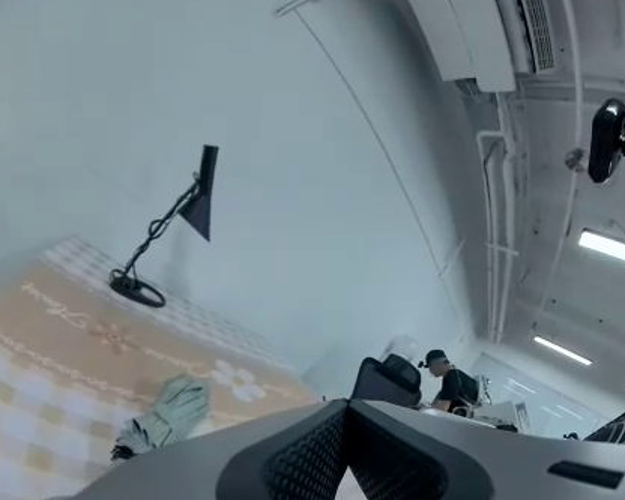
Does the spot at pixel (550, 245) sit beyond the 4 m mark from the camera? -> No.
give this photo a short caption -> tilted wrist-cam view of a workroom
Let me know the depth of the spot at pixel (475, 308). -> 2.78 m.
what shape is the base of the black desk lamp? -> the lamp's base is round, like a ring.
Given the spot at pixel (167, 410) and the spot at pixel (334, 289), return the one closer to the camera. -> The spot at pixel (167, 410).
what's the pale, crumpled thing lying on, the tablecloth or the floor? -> tablecloth
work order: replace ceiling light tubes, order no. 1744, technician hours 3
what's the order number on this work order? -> the order number is 1744.
